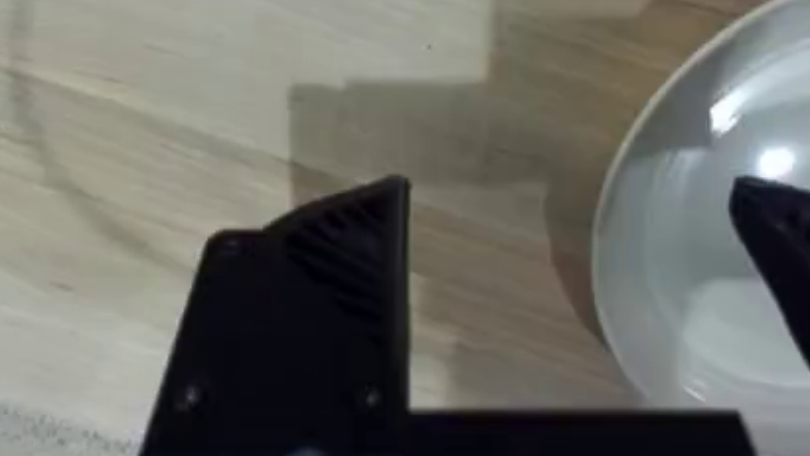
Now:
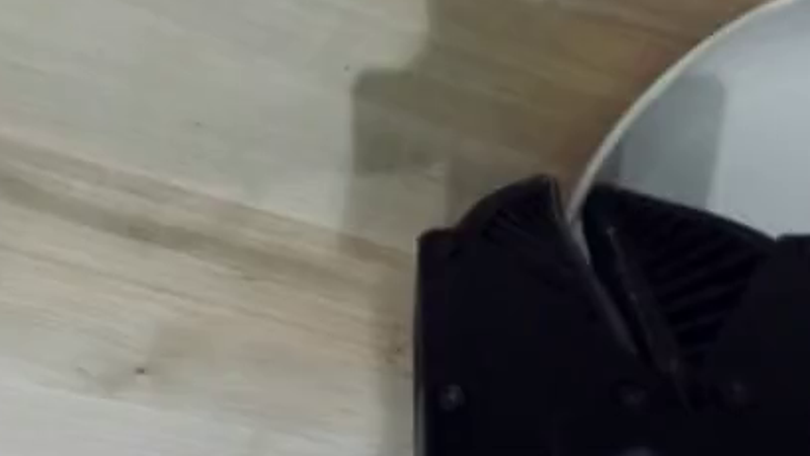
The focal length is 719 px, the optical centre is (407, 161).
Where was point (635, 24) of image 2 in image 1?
[692, 4]
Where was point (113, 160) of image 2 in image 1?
[225, 132]
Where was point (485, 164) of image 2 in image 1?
[554, 140]
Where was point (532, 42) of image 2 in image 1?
[596, 22]
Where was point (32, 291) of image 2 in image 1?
[150, 254]
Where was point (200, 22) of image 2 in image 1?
[303, 8]
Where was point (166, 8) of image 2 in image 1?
out of view
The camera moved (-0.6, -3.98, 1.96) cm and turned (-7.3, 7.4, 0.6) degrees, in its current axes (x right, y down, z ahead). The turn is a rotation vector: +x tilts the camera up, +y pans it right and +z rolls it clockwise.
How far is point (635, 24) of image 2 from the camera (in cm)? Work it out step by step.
Match in image 1: (692, 4)
Lens distortion: small
Without the rotation = (692, 4) rotated by (7.3, -7.4, -0.6) degrees = (595, -89)
Shift in y = -89 - 24 = -113 px
Pixels from centre = -89 - 161 = -250 px
Depth = (focal length * move down - pixels from centre * move ahead) / shift = (719 * (-3.98) - (-250) * 1.96) / (-113) = (-2861.62 - (-490)) / (-113) = -2371.62 / (-113) = 21.0 cm
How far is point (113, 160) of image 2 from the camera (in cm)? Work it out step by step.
Match in image 1: (225, 132)
Lens distortion: small
Without the rotation = (225, 132) rotated by (7.3, -7.4, -0.6) degrees = (118, 38)
Shift in y = 38 - 160 = -122 px
Pixels from centre = 38 - 161 = -123 px
Depth = (focal length * move down - pixels from centre * move ahead) / shift = (719 * (-3.98) - (-123) * 1.96) / (-122) = (-2861.62 - (-241.08)) / (-122) = -2620.54 / (-122) = 21.5 cm
